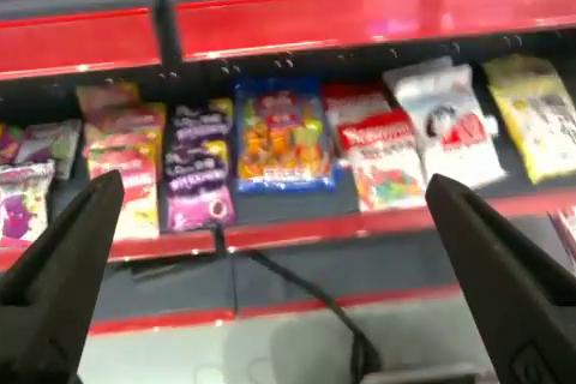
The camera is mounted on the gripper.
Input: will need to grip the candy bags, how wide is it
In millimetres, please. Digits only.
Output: 156
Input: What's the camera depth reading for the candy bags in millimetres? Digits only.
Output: 652
